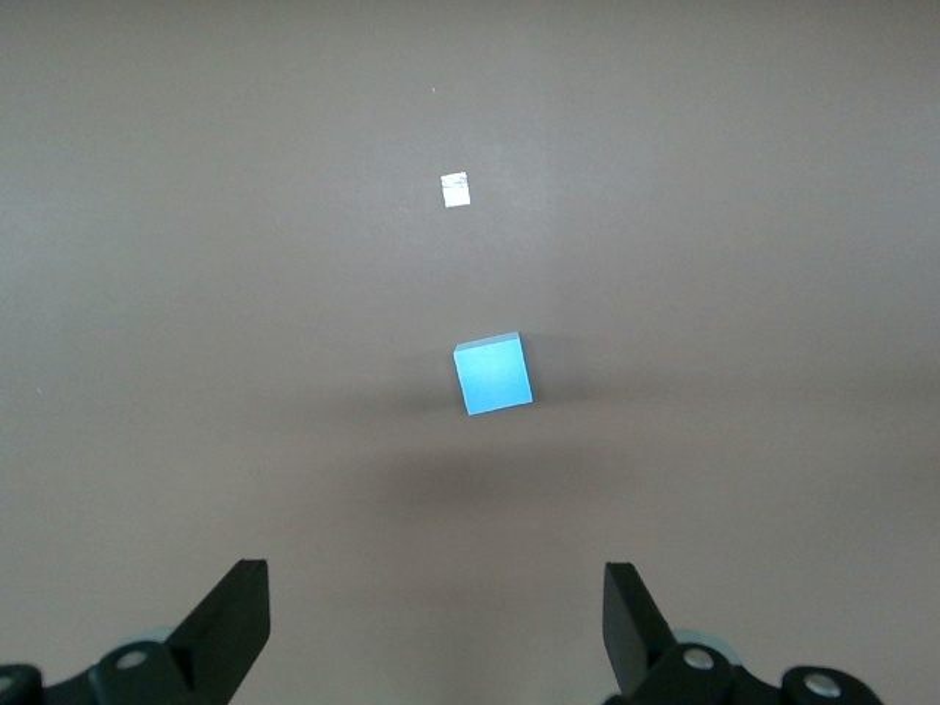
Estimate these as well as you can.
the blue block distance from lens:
0.540 metres
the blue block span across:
0.063 metres
